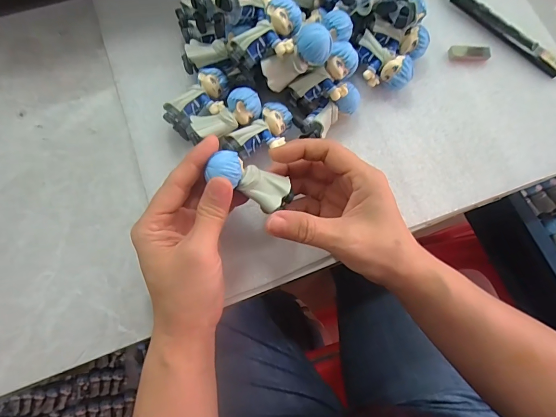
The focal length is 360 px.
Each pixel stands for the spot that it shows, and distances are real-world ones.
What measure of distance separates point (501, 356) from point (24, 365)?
0.337 m

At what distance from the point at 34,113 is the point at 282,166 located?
0.226 m

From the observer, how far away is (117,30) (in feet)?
1.059

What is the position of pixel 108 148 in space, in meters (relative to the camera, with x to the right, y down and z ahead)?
(-0.144, -0.051, 0.300)

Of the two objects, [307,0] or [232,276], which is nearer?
[232,276]

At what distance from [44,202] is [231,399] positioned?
0.963 ft

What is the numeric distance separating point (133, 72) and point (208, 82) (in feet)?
0.257

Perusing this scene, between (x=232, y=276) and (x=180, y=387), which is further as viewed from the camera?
(x=232, y=276)

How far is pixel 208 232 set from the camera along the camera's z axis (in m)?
0.220

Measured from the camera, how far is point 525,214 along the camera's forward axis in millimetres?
468

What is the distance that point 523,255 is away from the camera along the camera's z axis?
0.493 m

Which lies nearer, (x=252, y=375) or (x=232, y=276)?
(x=232, y=276)

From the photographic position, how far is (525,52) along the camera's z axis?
0.338 meters

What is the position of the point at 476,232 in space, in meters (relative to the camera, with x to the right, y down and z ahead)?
(0.317, 0.039, 0.571)

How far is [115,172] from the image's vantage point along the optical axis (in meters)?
0.296

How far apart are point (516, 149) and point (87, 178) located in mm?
370

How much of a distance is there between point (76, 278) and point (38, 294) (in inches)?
1.11

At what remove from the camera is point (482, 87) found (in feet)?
1.092

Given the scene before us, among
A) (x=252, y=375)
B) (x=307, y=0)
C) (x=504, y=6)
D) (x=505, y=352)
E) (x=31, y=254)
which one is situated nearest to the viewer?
(x=505, y=352)

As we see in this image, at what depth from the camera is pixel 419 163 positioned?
0.308m

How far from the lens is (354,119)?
1.035 feet

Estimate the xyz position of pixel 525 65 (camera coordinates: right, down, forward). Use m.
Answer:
(0.235, -0.135, 0.340)

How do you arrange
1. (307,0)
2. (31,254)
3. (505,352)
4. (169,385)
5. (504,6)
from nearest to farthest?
(169,385) → (505,352) → (31,254) → (307,0) → (504,6)
